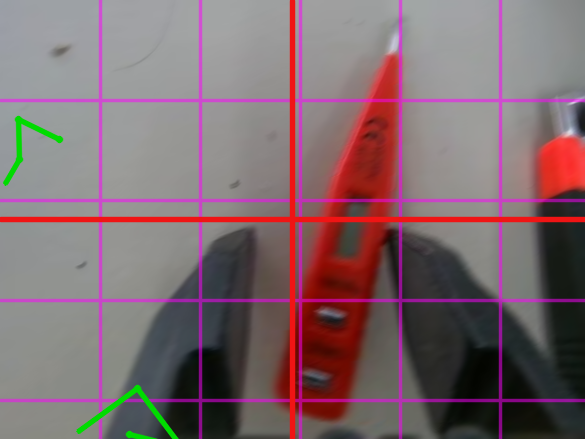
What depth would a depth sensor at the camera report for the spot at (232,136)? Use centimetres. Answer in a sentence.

It's 11 cm away.

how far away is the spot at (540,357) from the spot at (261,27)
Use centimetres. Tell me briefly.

Around 11 cm.

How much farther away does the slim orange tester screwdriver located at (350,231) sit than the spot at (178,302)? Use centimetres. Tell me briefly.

3 cm more distance.

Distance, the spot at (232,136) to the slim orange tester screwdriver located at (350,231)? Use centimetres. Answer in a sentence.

That's roughly 4 cm.

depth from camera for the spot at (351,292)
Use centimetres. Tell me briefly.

10 cm.

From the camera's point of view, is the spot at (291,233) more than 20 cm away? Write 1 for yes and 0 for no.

0

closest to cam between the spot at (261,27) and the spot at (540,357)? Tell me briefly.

the spot at (540,357)

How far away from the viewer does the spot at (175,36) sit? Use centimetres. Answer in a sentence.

I'd say 12 cm.

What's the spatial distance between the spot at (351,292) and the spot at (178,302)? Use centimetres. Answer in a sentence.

They're about 4 cm apart.

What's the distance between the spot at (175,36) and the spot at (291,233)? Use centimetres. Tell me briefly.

Straight line: 7 cm.

